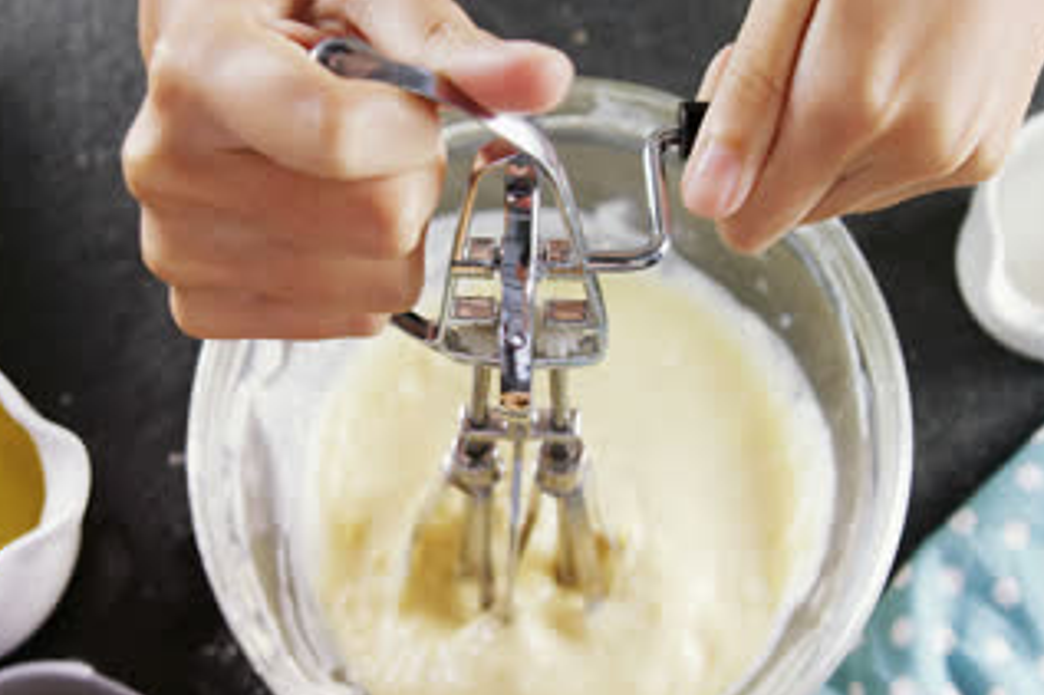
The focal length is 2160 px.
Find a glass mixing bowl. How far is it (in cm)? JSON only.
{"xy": [288, 416], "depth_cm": 68.7}
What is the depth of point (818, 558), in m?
0.66
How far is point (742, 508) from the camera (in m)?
0.67
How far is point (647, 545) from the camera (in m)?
0.66
